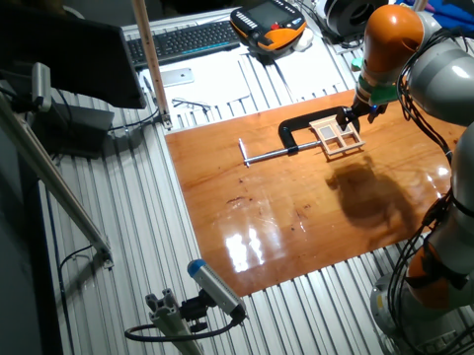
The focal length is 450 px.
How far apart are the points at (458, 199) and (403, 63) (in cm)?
35.6
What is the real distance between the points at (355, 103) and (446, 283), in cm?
53.5
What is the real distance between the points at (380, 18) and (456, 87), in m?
0.250
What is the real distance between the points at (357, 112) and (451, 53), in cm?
42.2
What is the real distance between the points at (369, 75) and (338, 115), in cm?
20.5
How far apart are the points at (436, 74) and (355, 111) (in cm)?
41.4
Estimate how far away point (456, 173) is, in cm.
77.0
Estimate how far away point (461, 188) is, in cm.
78.1
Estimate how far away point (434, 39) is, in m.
1.004
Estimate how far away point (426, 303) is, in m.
0.968
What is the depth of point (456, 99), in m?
0.827
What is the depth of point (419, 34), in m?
0.969
